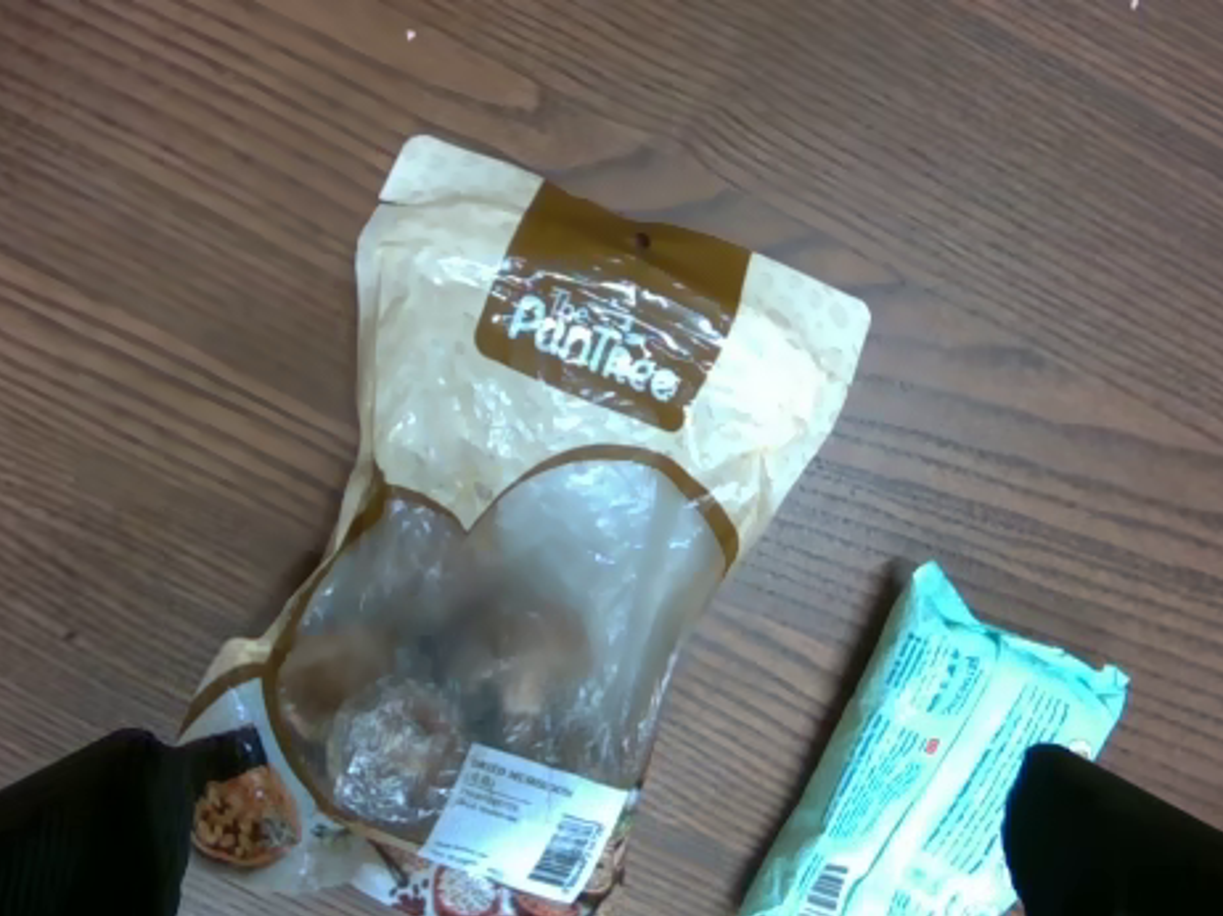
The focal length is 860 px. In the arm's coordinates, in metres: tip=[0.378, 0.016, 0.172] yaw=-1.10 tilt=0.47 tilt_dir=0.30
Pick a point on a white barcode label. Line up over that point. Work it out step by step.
White barcode label: at (533, 835)
Going straight down, the gripper lands at: (540, 602)
Offset right in the picture: about -0.002 m
Offset up in the picture: about -0.064 m
Picture right, in the arm's axes = (cos(yaw), sin(yaw)) = (cos(-1.10), sin(-1.10)) = (0.454, -0.891)
Picture up, in the arm's axes = (-sin(yaw), cos(yaw)) = (0.891, 0.454)
Move = offset right * picture right + offset up * picture up = -0.002 * (0.454, -0.891) + (-0.064) * (0.891, 0.454) = (-0.058, -0.027) m
Target = tip + move = (0.378, 0.016) + (-0.058, -0.027) = (0.320, -0.011) m
Length of the move = sqrt((-0.058)^2 + (-0.027)^2) = 0.064 m
Already lined up (within 0.02 m)? 0.064 >= 0.02, so no
